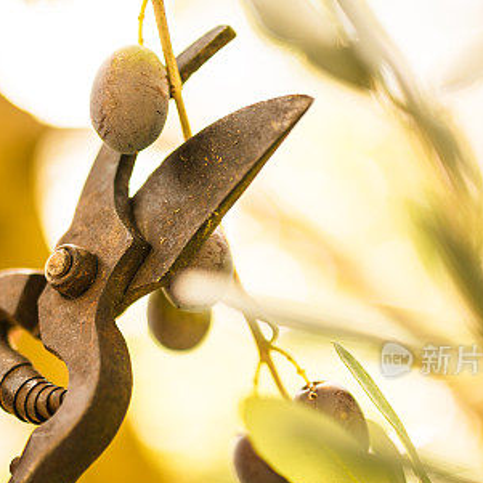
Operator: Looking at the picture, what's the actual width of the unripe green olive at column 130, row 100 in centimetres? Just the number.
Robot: 1.4
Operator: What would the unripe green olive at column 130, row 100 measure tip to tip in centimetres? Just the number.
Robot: 2.0
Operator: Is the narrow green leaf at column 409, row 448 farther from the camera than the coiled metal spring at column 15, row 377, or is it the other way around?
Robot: coiled metal spring
